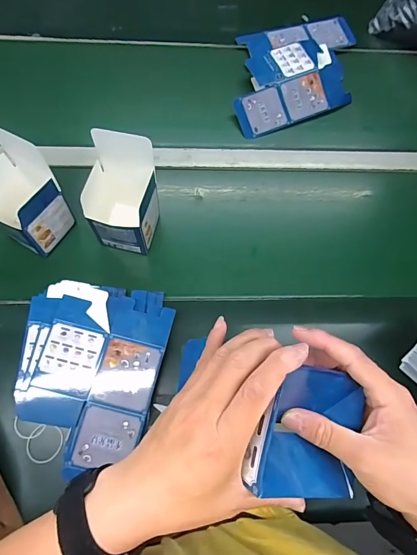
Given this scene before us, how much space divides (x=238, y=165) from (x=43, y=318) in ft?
1.36

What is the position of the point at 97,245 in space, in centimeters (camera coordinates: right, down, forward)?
(-18.2, -5.2, 60.1)

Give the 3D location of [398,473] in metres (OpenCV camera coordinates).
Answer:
(0.115, 0.118, 0.222)

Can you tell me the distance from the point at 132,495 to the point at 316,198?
56.7 cm

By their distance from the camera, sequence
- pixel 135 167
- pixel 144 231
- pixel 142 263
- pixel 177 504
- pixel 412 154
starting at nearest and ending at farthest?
pixel 177 504 → pixel 135 167 → pixel 144 231 → pixel 142 263 → pixel 412 154

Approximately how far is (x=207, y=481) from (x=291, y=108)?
0.67 meters

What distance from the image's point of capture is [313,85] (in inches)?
27.05

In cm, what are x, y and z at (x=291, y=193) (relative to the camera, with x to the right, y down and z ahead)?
(14.8, -14.9, 65.4)

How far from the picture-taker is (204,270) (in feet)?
2.14

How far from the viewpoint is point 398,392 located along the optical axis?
0.24 meters

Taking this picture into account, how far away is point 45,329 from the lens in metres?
0.50

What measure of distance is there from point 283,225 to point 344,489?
0.47 metres

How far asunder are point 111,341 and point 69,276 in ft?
0.54

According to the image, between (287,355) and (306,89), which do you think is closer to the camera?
(287,355)

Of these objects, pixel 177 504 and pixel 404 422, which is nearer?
pixel 177 504

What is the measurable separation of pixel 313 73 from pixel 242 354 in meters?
0.65

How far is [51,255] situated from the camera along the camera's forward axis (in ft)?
1.94

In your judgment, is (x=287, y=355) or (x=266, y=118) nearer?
(x=287, y=355)

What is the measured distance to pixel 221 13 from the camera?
77.7 centimetres

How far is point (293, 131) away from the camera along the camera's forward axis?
0.69 m

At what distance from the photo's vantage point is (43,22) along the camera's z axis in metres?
0.72

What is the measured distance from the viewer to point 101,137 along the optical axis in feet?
1.55

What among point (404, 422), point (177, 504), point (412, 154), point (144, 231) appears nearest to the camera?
point (177, 504)
